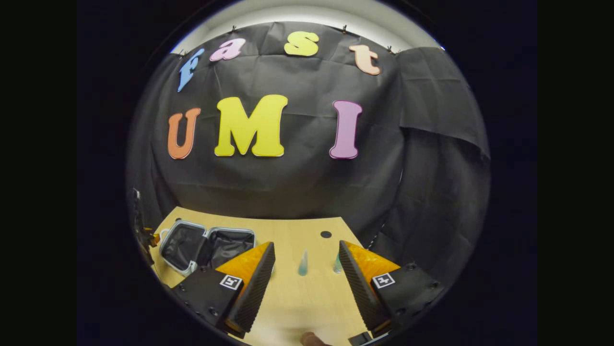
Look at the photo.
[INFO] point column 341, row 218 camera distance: 88.3 cm
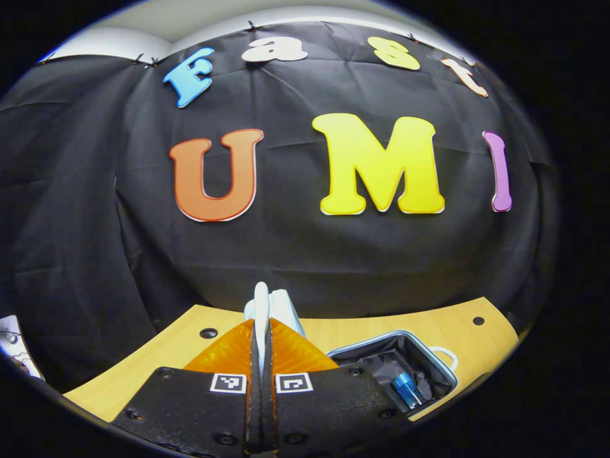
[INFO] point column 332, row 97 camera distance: 43.0 cm
